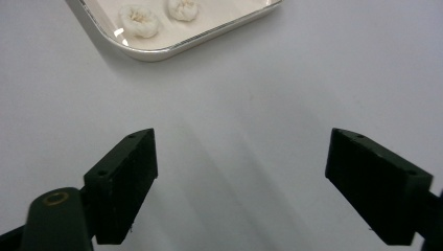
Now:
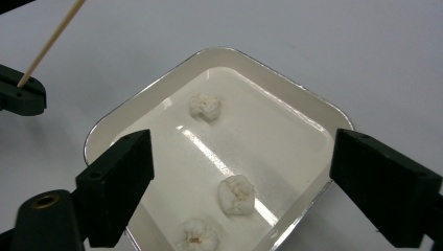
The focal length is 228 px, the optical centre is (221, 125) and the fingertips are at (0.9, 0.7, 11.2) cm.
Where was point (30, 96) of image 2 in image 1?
out of view
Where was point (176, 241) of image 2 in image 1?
[121, 13]
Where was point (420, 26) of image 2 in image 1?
out of view
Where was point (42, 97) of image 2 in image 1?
out of view
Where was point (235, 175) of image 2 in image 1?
out of view
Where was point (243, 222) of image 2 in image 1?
[183, 27]
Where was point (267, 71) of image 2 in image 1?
out of view
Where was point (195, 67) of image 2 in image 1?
out of view
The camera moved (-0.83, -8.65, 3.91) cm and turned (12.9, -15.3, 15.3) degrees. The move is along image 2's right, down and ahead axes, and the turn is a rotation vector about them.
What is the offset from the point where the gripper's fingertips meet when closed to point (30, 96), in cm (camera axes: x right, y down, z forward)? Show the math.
In image 1: out of view, so can't triangulate
Depth ≈ 15.4 cm
Right of the camera = (x - centre x) * depth / focal length = (30 - 221) * 15.4 / 228 = -12.9 cm
Down from the camera = (y - centre y) * depth / focal length = (96 - 125) * 15.4 / 228 = -2.0 cm
From the fingertips = (right, down, depth) - fingertips = (-12.9, -2.0, 15.4) - (0.9, 0.7, 11.2) = (-13.8, -2.7, 4.2) cm
Would the fingertips close on that exact spot? no
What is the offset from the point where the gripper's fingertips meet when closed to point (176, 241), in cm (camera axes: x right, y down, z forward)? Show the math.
In image 1: (121, 13)
Lens distortion: small
Corrected for the turn = (121, 13) rotated by (-12.9, 15.3, -15.3) degrees = (176, 95)
Disparity in y = 95 - 241 = -146 px
Pixels from centre = 95 - 125 = -30 px
Depth = (focal length * move down - pixels from centre * move ahead) / disparity = (228 * (-8.65) - (-30) * 3.91) / (-146) = (-1972.2 - (-117.3)) / (-146) = -1854.9 / (-146) = 12.7 cm
Right of the camera = (x - centre x) * depth / focal length = (176 - 221) * 12.7 / 228 = -2.5 cm
Down from the camera = (y - centre y) * depth / focal length = (241 - 125) * 12.7 / 228 = 6.5 cm
From the fingertips = (right, down, depth) - fingertips = (-2.5, 6.5, 12.7) - (0.9, 0.7, 11.2) = (-3.4, 5.8, 1.5) cm
Would the fingertips close on that exact spot? no
